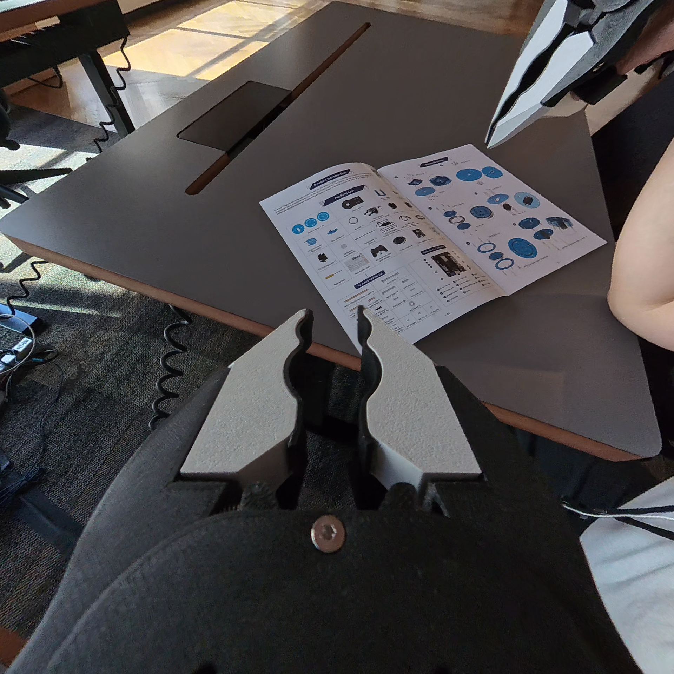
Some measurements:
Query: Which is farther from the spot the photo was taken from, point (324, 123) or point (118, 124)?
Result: point (118, 124)
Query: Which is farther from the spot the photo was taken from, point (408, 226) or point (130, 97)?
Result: point (130, 97)
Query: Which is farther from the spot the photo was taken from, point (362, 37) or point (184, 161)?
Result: point (362, 37)
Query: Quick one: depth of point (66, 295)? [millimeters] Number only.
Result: 1192
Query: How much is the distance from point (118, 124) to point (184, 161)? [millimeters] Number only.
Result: 1518
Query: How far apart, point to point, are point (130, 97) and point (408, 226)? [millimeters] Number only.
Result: 2829
